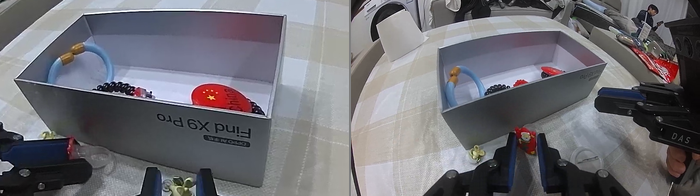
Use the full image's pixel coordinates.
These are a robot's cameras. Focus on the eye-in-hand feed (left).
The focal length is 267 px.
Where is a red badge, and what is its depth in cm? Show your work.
Location: (217, 98)
Endpoints: (192, 91), (249, 100)
Apparent size = sqrt((249 - 192)**2 + (100 - 91)**2) = 58 px
Actual size ~ 4.1 cm
Depth = focal length * actual size / apparent size = 267 * 4.1 / 58 = 18.9 cm
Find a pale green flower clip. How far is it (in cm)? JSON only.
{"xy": [181, 191], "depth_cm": 15.6}
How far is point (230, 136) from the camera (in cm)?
12.4
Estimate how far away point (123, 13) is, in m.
0.215
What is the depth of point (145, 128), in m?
0.144
